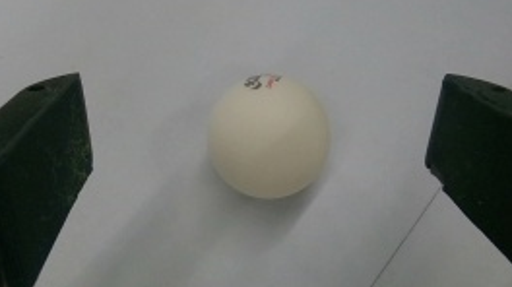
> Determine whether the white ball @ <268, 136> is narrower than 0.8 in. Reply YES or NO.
NO
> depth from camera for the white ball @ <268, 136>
Roughly 12.0 cm
